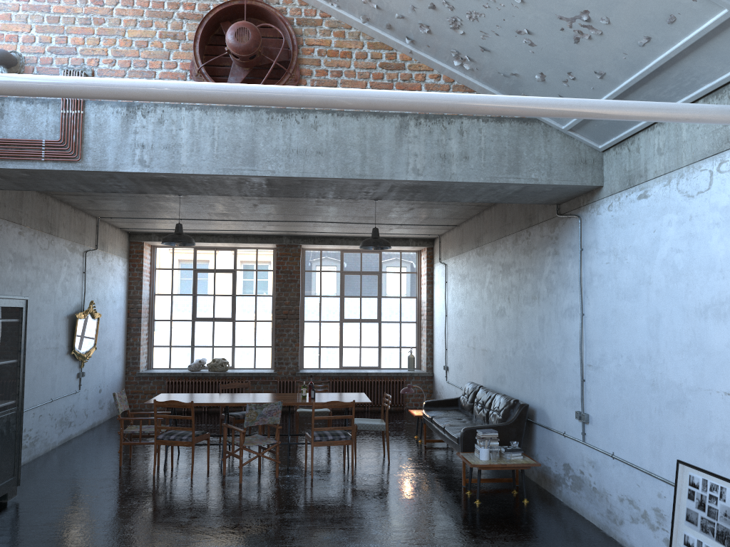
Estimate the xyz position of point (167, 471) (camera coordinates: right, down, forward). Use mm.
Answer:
(-2651, 2651, 8473)

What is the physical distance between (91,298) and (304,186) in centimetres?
679

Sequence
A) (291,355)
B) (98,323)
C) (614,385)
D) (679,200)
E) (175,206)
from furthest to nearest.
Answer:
(291,355)
(98,323)
(175,206)
(614,385)
(679,200)

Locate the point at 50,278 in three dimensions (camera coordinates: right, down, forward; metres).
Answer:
(-4.79, 0.07, 9.64)

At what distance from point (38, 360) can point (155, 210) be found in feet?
10.3

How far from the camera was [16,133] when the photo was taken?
5815 millimetres

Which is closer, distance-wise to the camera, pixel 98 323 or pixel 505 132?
pixel 505 132

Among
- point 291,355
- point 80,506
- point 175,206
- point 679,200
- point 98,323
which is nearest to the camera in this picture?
point 679,200

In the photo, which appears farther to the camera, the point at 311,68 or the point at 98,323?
the point at 98,323

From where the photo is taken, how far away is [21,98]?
584 cm

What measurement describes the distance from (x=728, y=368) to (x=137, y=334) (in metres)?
12.1

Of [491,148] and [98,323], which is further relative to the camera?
[98,323]

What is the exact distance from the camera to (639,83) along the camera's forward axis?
5.02 metres

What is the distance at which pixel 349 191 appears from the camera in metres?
6.72

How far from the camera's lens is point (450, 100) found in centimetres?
292

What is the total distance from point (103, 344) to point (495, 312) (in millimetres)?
7524

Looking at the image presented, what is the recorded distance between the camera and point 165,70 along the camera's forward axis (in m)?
6.09

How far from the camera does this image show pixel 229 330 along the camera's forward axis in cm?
1484

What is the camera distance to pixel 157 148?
5.93m

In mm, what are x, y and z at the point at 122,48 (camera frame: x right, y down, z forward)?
(-2330, -2158, 6067)

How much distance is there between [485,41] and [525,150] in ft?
4.13

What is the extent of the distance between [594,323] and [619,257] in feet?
2.71

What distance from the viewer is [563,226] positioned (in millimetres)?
7308
